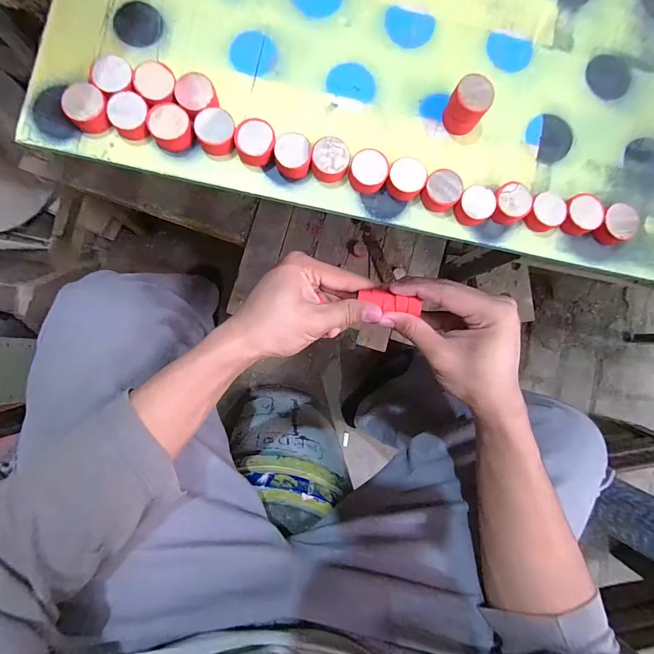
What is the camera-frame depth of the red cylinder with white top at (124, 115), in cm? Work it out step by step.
Edges: (129, 90), (129, 140)
Physical size parallel to the image plane: about 2.8 cm
Size in pixels = 140 - 90 = 50 px
Focal length: about 340 px
Distance from the camera = focal length * physical size / size in pixels = 340 * 2.8 / 50 = 19.0 cm
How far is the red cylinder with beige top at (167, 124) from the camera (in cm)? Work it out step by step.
Edges: (170, 102), (170, 152)
Physical size parallel to the image plane: about 2.8 cm
Size in pixels = 152 - 102 = 50 px
Distance from the camera = focal length * physical size / size in pixels = 340 * 2.8 / 50 = 19.0 cm
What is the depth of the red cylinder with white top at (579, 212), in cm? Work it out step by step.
Edges: (561, 230), (604, 205)
Physical size parallel to the image plane: about 3.0 cm
Size in pixels = sqrt((604 - 561)^2 + (230 - 205)^2) = 50 px
Distance from the camera = focal length * physical size / size in pixels = 340 * 3.0 / 50 = 20.4 cm
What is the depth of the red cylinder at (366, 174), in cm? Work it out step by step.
Edges: (368, 148), (368, 195)
Physical size parallel to the image plane: about 2.7 cm
Size in pixels = 195 - 148 = 47 px
Distance from the camera = focal length * physical size / size in pixels = 340 * 2.7 / 47 = 19.5 cm
